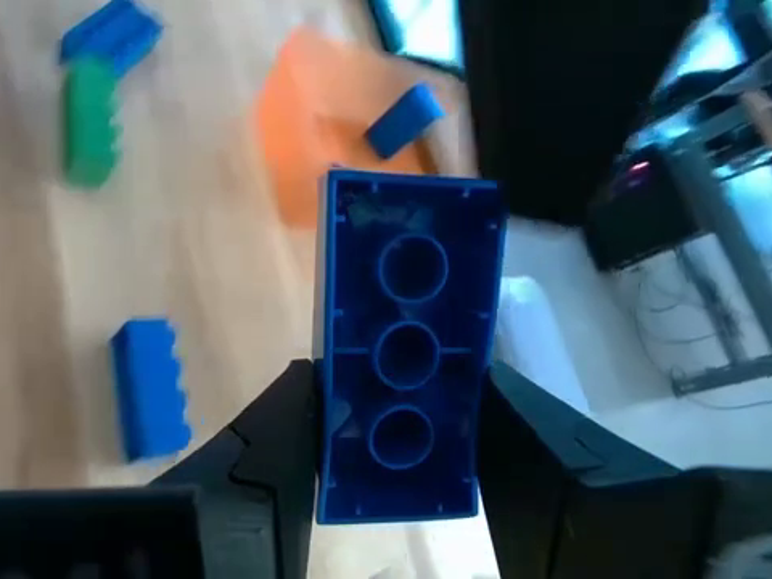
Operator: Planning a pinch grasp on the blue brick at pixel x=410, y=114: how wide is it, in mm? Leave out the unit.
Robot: 33
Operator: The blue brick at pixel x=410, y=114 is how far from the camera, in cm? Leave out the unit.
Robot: 42.1
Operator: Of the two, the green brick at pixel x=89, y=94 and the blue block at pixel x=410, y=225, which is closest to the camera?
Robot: blue block
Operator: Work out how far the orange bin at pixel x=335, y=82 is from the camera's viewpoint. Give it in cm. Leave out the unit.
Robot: 40.8
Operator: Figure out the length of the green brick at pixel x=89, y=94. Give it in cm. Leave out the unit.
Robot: 7.0
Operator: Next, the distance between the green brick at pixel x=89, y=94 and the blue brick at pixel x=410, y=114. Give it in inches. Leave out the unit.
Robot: 9.5
